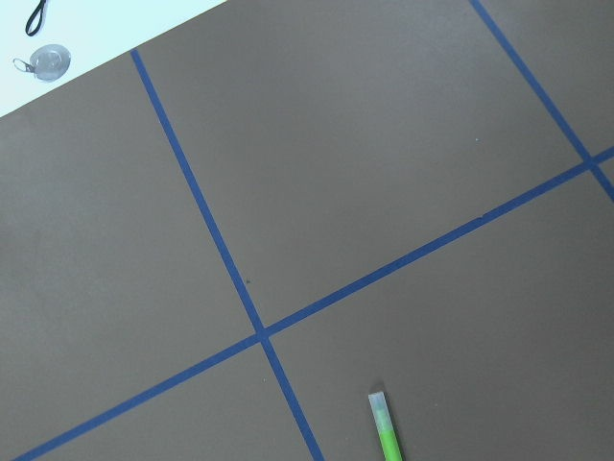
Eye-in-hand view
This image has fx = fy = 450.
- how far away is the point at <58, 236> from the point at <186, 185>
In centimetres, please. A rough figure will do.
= 17
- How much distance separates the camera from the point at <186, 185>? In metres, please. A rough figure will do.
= 0.53
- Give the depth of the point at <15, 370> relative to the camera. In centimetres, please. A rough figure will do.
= 50
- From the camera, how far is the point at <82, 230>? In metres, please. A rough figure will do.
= 0.53
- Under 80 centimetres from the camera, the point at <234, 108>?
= Yes.
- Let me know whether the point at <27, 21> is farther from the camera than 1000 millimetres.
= No.
